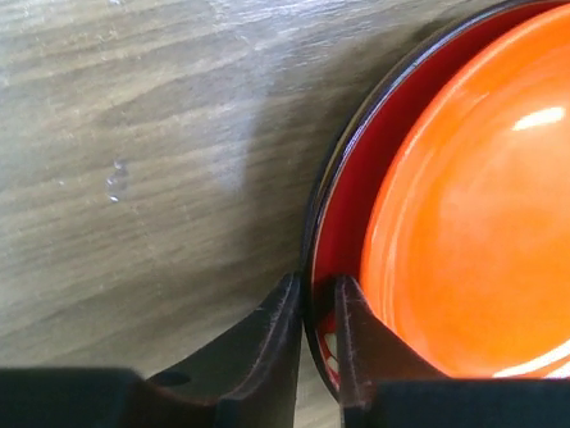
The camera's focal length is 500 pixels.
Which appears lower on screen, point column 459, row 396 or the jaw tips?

point column 459, row 396

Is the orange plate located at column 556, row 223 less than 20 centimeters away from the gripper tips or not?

yes

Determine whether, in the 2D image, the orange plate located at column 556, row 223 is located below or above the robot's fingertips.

above

